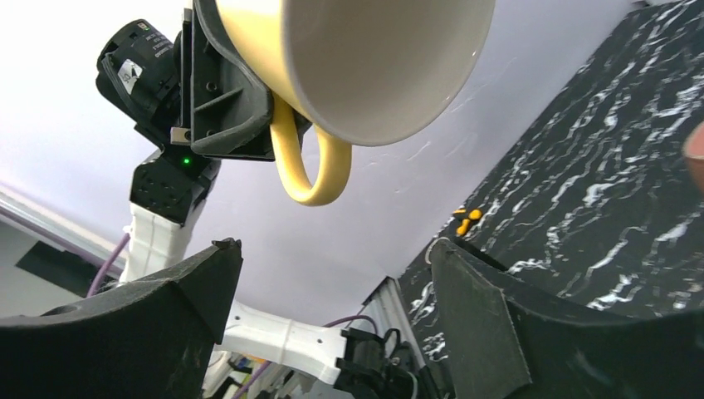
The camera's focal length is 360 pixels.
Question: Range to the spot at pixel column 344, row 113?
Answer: 120 mm

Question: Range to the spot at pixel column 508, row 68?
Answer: 711 mm

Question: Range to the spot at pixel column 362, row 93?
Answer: 128 mm

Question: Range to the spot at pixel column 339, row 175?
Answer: 138 mm

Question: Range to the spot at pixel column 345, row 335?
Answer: 524 mm

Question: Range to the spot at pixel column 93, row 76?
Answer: 634 mm

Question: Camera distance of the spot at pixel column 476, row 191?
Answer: 752 mm

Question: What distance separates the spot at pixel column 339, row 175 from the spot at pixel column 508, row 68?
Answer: 702 mm

